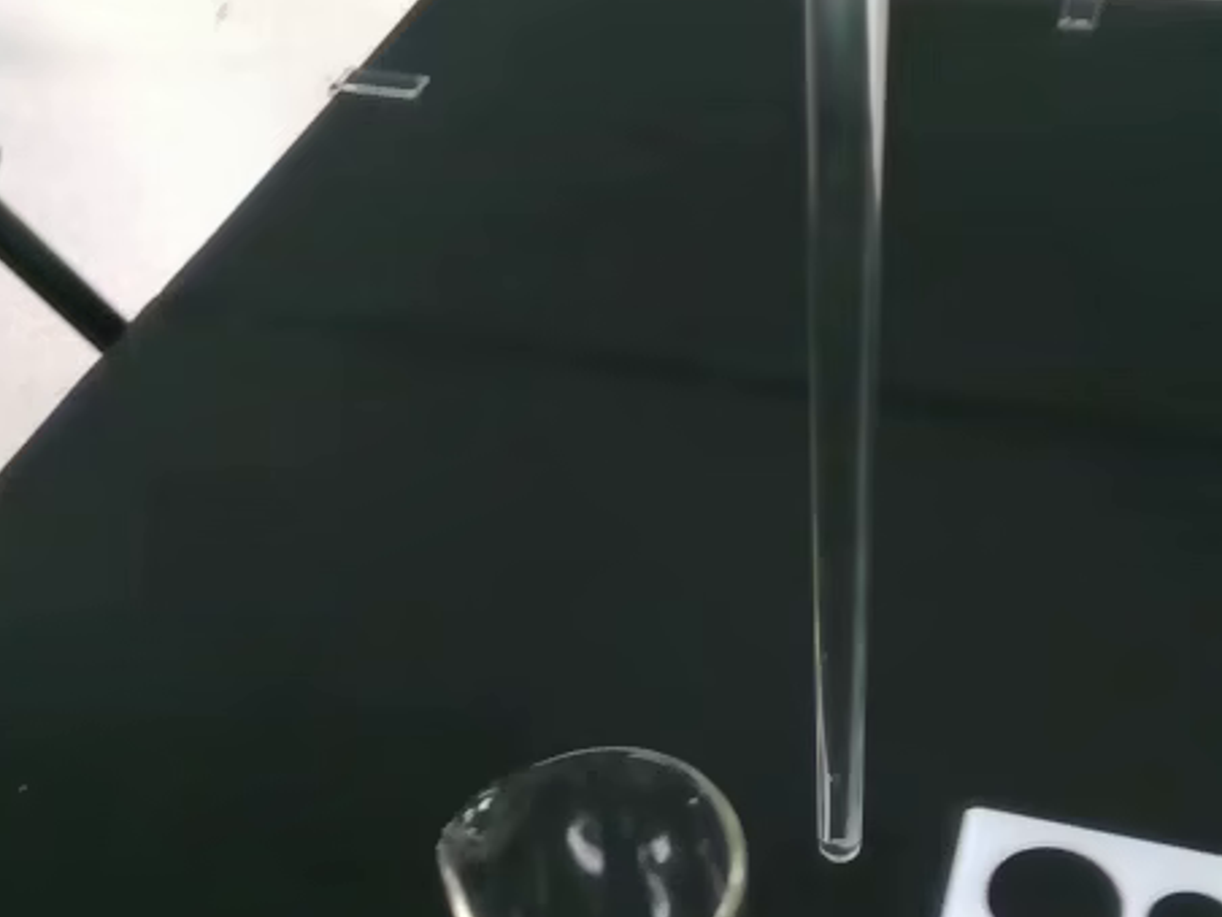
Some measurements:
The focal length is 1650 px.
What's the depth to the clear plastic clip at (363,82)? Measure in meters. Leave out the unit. 0.85
